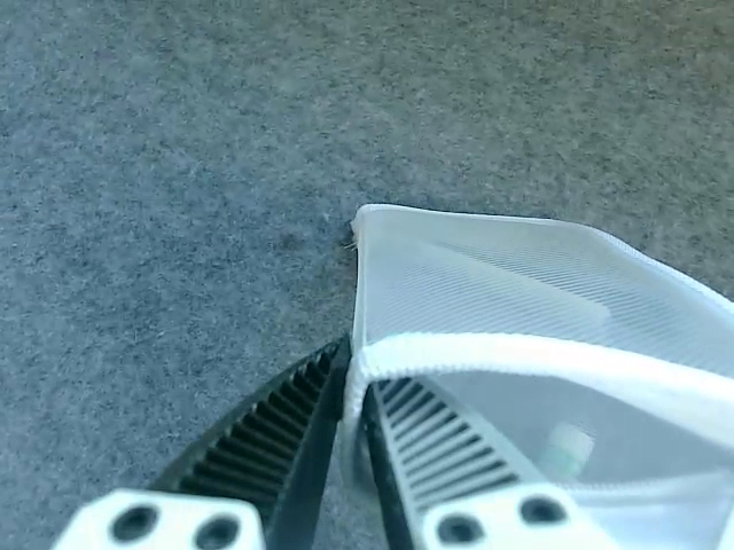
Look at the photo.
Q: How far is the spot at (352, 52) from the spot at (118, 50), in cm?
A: 15.9 centimetres
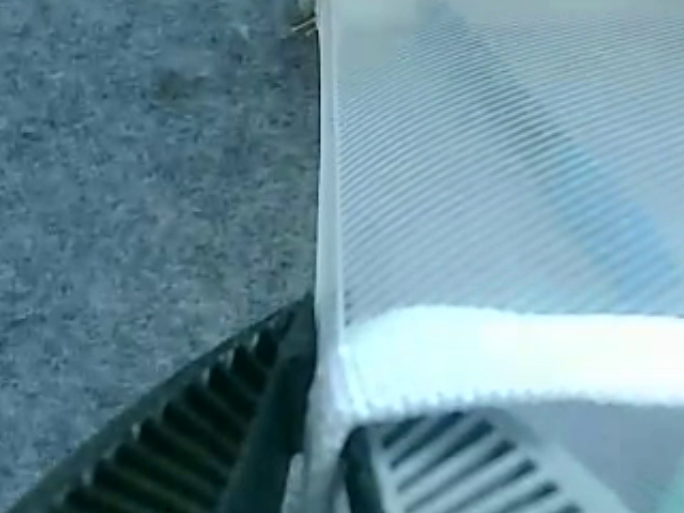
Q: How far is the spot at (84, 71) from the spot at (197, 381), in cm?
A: 18.1 centimetres
